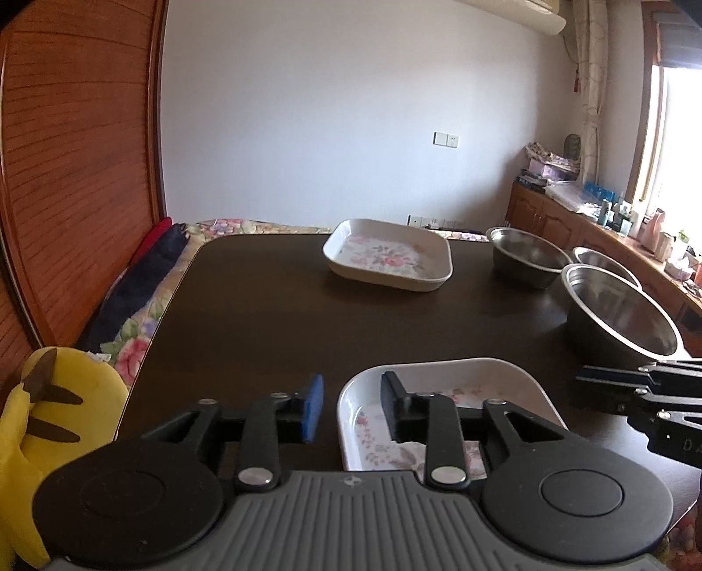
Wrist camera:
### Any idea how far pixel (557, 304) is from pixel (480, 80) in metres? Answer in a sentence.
The actual distance between pixel (557, 304) and pixel (480, 80) is close to 1.92 m.

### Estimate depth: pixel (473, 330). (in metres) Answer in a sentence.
The scene depth at pixel (473, 330) is 0.28 m.

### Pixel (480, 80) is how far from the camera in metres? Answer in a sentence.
In this image, the depth of pixel (480, 80) is roughly 1.56 m.

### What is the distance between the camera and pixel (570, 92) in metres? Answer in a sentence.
The estimated depth of pixel (570, 92) from the camera is 1.54 m.

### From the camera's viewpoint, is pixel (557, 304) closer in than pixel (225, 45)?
Yes

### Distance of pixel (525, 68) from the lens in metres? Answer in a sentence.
Looking through the camera, pixel (525, 68) is about 1.48 m away.

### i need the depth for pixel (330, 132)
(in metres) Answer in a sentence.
The distance from the camera to pixel (330, 132) comes out to 1.72 m.

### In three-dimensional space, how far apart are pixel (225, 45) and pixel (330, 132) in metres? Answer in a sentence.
Measured in 3D, the distance from pixel (225, 45) to pixel (330, 132) is 0.88 m.

